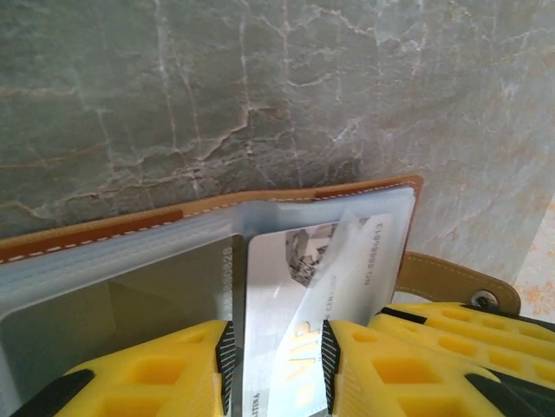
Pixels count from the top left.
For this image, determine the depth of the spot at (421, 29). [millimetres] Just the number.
132
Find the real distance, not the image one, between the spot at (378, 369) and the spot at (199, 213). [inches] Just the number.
2.2
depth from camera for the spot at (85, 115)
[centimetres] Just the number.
6.7
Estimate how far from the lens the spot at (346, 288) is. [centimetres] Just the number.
12.0
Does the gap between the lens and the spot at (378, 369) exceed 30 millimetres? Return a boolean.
True
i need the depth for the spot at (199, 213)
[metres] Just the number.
0.088
